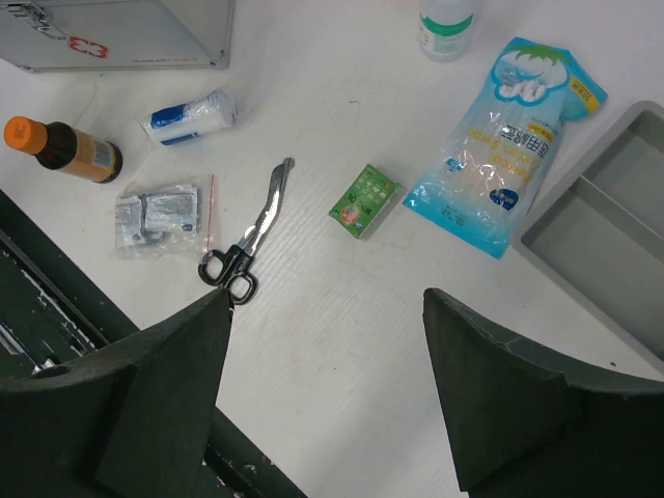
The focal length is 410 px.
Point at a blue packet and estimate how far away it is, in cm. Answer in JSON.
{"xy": [480, 187], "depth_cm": 33.6}
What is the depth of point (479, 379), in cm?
9.4
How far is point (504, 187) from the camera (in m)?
0.328
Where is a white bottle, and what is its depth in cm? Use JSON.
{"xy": [446, 20], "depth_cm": 30.2}
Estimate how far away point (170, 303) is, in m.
0.402
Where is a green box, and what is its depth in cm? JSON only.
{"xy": [371, 191], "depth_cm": 34.5}
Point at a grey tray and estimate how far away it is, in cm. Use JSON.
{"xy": [593, 232], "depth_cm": 32.3}
